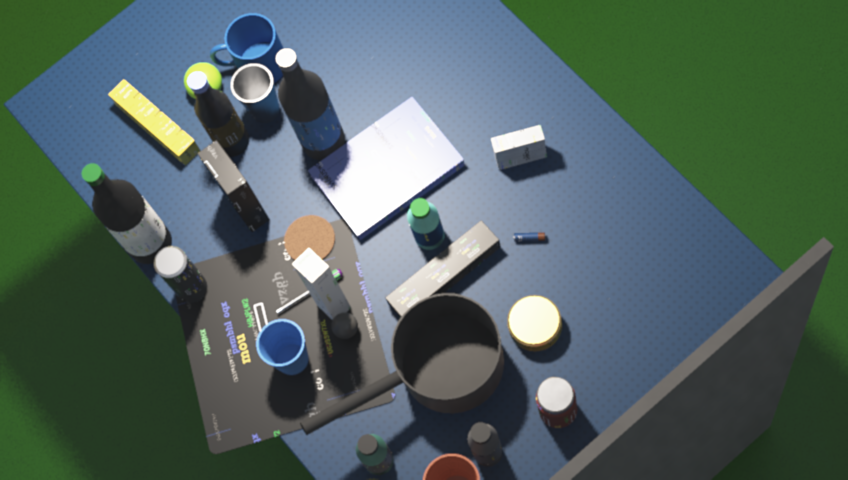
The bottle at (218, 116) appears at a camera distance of 8.1 ft.
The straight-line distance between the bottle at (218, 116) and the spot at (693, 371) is 2.9 ft.
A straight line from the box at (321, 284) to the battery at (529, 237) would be 1.2 ft long.
